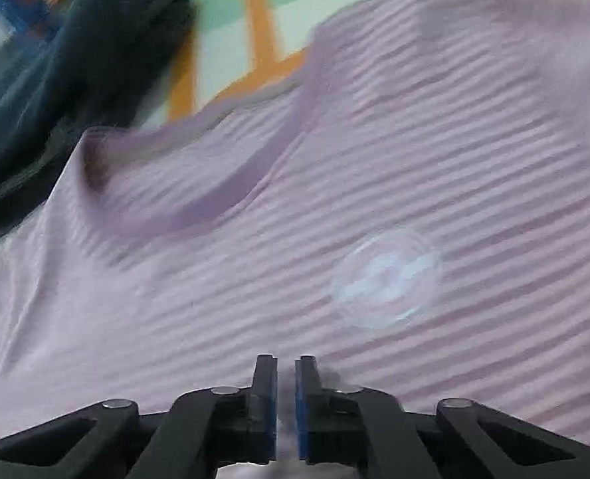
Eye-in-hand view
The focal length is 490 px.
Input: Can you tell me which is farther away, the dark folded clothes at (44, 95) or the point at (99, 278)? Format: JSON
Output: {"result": "dark folded clothes at (44, 95)"}
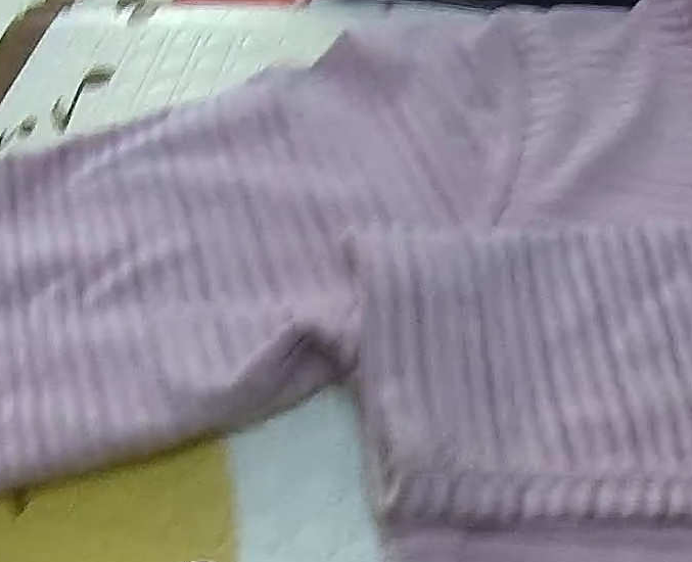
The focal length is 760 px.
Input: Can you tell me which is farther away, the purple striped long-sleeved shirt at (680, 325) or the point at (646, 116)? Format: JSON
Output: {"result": "point at (646, 116)"}
